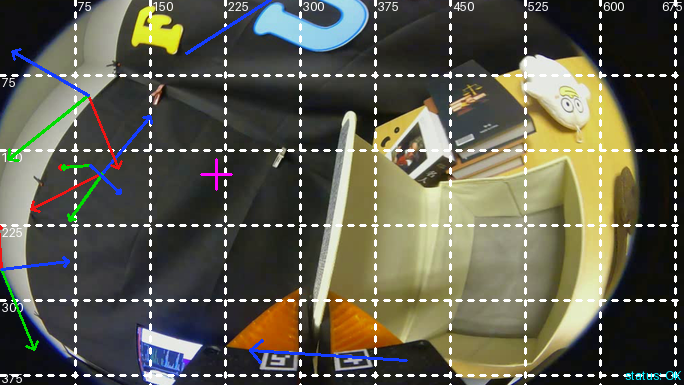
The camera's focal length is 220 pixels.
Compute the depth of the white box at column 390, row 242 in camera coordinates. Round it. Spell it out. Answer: twenty-two centimetres
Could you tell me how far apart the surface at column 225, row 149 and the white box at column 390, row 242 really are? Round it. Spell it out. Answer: eighty-six centimetres
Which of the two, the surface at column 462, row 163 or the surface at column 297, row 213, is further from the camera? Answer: the surface at column 297, row 213
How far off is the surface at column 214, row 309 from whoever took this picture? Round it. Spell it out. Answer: sixty-three centimetres
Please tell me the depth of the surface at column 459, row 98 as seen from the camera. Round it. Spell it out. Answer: forty centimetres
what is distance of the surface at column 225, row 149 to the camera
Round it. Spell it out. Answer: eighty-three centimetres
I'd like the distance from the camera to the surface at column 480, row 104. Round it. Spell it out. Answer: thirty-five centimetres
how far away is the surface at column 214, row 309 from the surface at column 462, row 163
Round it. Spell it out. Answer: ninety-five centimetres
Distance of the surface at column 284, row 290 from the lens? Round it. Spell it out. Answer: eighty-four centimetres
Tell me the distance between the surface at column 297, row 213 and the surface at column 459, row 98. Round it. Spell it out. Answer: eighty-one centimetres
